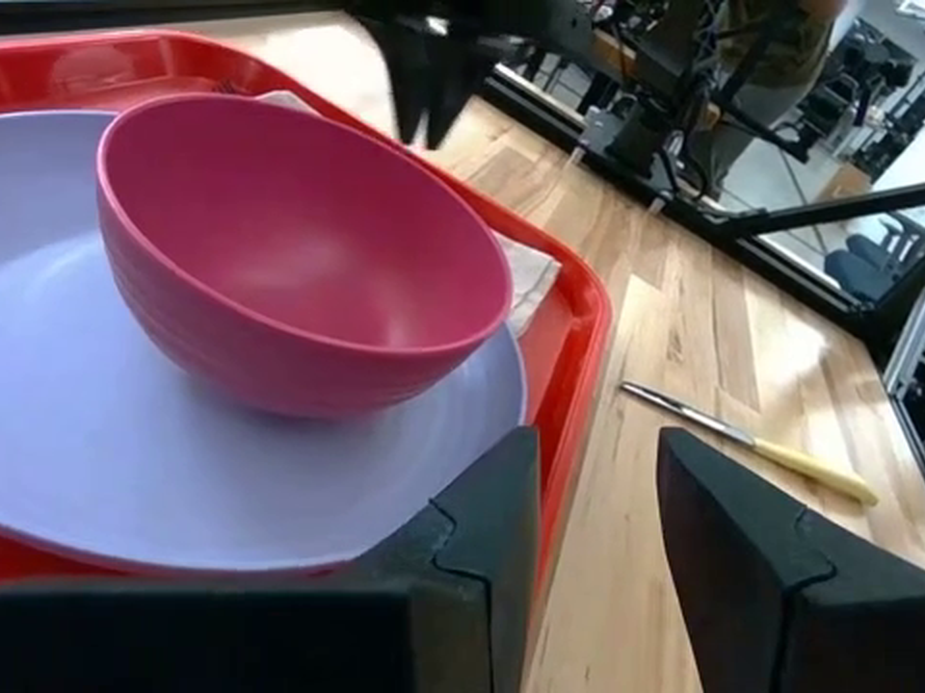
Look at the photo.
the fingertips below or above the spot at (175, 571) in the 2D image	above
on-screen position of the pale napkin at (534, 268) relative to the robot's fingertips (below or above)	above
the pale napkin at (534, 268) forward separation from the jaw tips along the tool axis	35.6 cm
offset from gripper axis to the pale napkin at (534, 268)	2.2 cm left; 4.4 cm down
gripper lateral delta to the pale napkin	2.2 cm left
